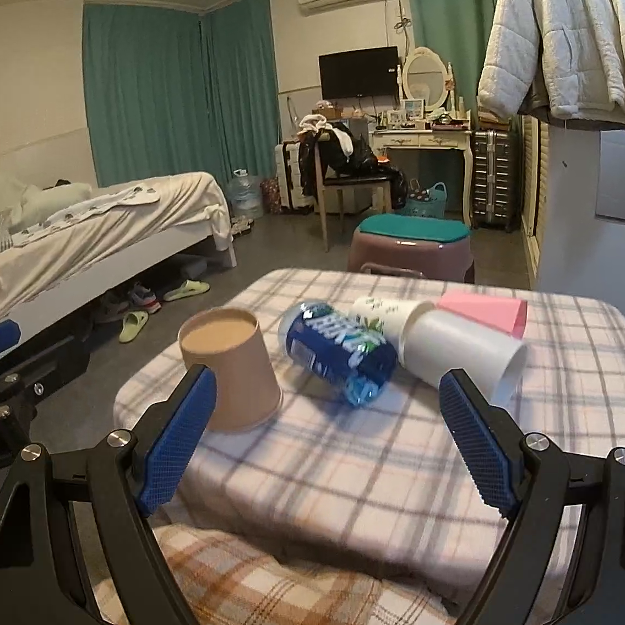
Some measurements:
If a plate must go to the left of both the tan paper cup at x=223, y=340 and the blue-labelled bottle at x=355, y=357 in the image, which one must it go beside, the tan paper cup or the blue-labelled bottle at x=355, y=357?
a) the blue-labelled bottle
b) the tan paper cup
b) the tan paper cup

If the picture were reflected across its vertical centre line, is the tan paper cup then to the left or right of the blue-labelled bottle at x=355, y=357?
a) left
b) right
b) right

